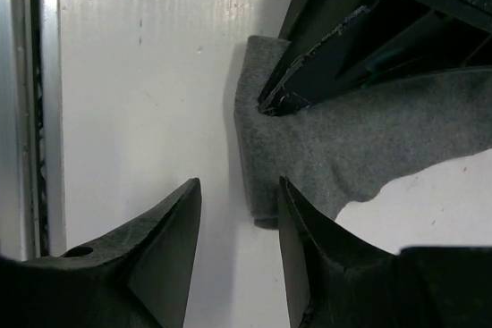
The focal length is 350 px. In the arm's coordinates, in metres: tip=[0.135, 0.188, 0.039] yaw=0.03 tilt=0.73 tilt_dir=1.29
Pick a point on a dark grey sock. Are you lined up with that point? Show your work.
Dark grey sock: pixel (339, 149)
Going straight down, the gripper lands at: (223, 167)
Gap right in the image ~ 0.063 m
Gap up in the image ~ 0.007 m
Image right, in the arm's axes = (cos(yaw), sin(yaw)) = (cos(0.03), sin(0.03)) = (1.000, 0.030)
Image up, in the arm's axes = (-sin(yaw), cos(yaw)) = (-0.030, 1.000)
Move = gap right * image right + gap up * image up = 0.063 * (1.000, 0.030) + 0.007 * (-0.030, 1.000) = (0.063, 0.009) m
Goal = tip + move = (0.135, 0.188) + (0.063, 0.009) = (0.198, 0.197) m
Distance to move = sqrt(0.063**2 + 0.009**2) = 0.064 m
Lined up (within 0.02 m)? 0.064 >= 0.02, so no
